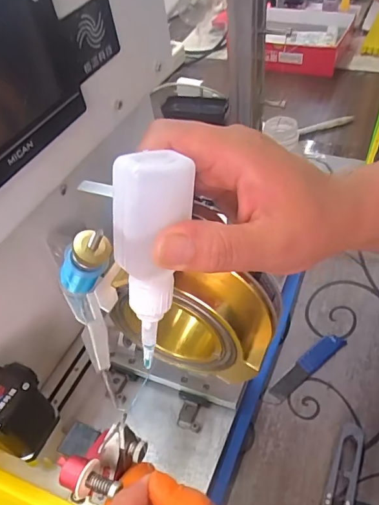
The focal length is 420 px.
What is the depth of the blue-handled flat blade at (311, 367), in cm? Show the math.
Opposite edges: (272, 396), (338, 336)
True span: about 8.7 cm
Span in the image = sqrt((338 - 272)^2 + (396 - 336)^2) = 89 px
Distance = focal length * true span / span in the image = 420 * 8.7 / 89 = 41.1 cm
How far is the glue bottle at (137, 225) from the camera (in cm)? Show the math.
Opposite edges: (150, 150), (150, 366)
True span: about 10.2 cm
Span in the image = 366 - 150 = 216 px
Distance = focal length * true span / span in the image = 420 * 10.2 / 216 = 19.8 cm
